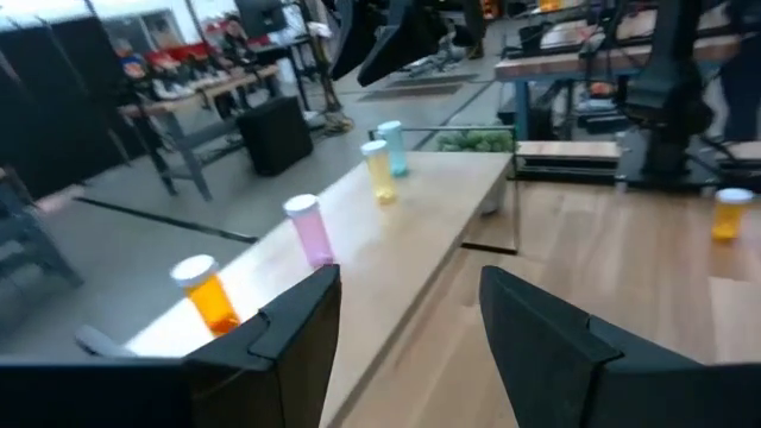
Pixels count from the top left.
Q: Which side of the frame must the yellow bottle at (373, 149) be shifted toward so it is in line with the gripper?
(A) right
(B) left
A: A
Q: If the goal is to move the gripper toward the pink bottle at (302, 206), is the correct sideways direction left or right?
(A) right
(B) left
A: B
Q: Moving forward 10 inches, would the gripper's fingertips stop short of the pink bottle at (302, 206)?
(A) Yes
(B) No
A: B
